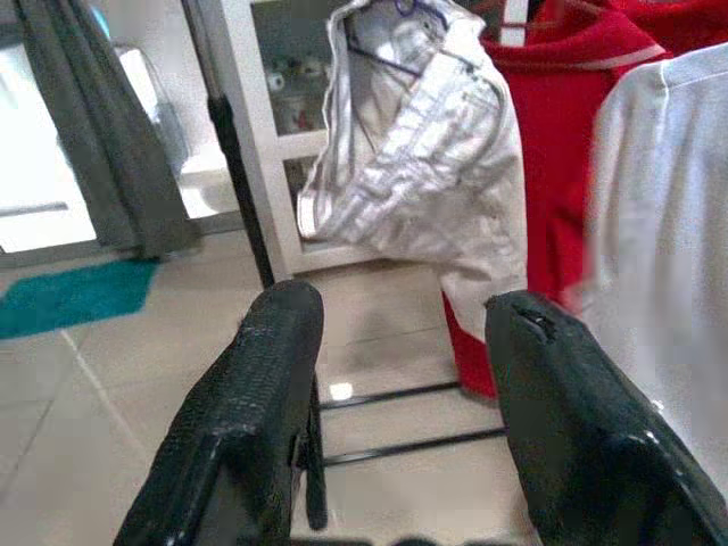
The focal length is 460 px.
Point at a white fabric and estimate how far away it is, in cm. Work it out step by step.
Location: (415, 179)
Endpoints: (313, 170), (522, 170)
Apparent size = 522 − 313 = 209 px
Real size ≈ 22.6 cm
Depth = focal length × real size ÷ apparent size = 460 × 22.6 ÷ 209 = 49.7 cm
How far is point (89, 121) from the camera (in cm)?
122.7
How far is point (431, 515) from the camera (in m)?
0.789
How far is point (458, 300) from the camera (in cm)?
66.2
